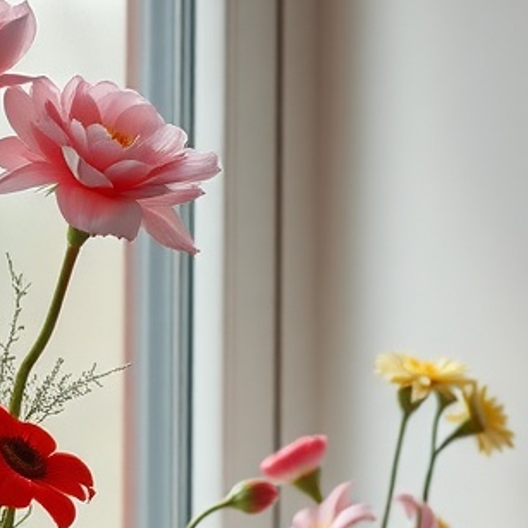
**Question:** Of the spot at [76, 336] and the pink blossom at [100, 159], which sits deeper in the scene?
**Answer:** The spot at [76, 336].

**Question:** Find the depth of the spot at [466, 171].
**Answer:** 1.5 m.

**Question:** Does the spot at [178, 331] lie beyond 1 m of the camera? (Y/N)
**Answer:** Y.

